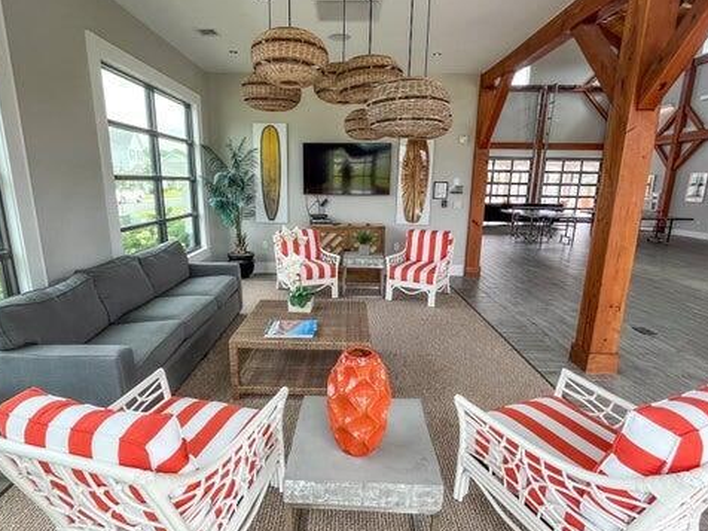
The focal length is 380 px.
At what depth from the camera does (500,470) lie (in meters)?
1.44

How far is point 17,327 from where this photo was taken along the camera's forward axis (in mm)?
1915

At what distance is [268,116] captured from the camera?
18.8ft

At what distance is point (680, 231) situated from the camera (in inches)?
443

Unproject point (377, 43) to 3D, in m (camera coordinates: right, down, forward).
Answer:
(0.24, -2.49, 4.44)

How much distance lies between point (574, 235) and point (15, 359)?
443 inches

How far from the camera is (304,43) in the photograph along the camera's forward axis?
1.80m

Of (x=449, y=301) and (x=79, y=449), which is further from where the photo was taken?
(x=449, y=301)

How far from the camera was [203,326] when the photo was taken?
2.98m

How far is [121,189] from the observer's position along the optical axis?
357cm

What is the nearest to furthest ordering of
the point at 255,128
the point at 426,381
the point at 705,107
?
the point at 426,381 < the point at 255,128 < the point at 705,107

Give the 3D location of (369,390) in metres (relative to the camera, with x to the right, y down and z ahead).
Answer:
(0.05, 0.42, 1.28)

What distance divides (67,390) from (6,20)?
226cm

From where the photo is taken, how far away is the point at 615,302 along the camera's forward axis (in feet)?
9.59

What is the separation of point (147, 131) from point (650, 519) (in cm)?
470

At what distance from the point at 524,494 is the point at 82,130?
12.0 ft

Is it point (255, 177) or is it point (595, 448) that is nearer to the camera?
point (595, 448)

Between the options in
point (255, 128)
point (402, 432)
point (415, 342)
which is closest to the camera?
point (402, 432)

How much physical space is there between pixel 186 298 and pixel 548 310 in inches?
153

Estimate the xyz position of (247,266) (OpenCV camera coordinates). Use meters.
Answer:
(-1.61, 0.03, 5.65)

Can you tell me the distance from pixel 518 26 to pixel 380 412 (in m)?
4.23

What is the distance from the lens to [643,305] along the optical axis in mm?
4721
